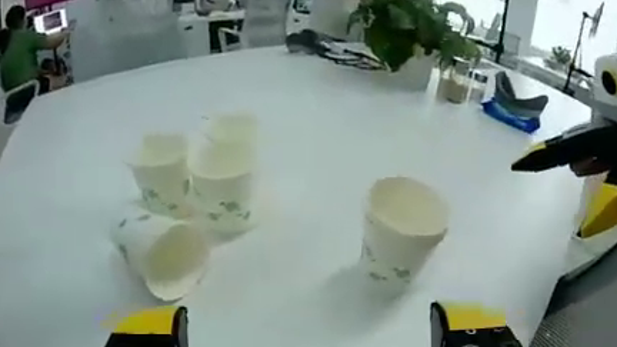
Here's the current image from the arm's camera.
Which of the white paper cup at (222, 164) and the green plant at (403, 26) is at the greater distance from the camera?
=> the green plant
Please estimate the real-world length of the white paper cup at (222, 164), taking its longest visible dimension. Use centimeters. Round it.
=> 9 centimeters
